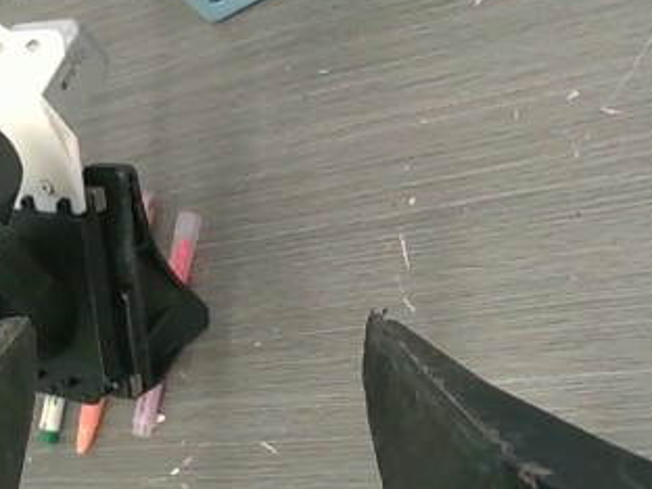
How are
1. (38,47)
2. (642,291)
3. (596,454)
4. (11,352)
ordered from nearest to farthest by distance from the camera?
(596,454), (11,352), (38,47), (642,291)

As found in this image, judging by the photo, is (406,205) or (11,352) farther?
(406,205)

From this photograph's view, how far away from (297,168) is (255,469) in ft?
0.50

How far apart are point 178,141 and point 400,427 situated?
1.185 feet

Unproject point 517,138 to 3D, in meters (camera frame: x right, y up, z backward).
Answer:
(0.087, 0.049, -0.397)

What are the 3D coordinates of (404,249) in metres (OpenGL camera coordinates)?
(0.036, -0.002, -0.400)

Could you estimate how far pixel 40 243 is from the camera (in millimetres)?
312

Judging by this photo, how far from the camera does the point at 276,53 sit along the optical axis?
0.46m

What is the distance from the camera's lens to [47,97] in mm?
302

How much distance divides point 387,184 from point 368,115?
0.130 ft

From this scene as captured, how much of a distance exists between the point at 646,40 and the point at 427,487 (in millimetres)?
332

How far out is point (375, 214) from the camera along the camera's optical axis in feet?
1.35

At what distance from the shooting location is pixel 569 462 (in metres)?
0.09

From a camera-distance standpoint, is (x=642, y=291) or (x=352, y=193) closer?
(x=642, y=291)

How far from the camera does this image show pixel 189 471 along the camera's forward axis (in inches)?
15.92

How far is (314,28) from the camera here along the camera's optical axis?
0.45 metres

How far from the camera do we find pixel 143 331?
33.9cm

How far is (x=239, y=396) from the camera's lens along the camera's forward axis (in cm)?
40.7

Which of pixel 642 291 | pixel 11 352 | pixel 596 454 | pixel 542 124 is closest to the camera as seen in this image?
pixel 596 454

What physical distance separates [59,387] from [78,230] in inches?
2.97

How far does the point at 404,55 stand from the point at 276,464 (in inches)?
8.44

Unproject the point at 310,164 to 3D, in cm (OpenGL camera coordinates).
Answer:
(-0.9, 4.2, -43.0)

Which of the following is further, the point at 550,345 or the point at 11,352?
the point at 550,345
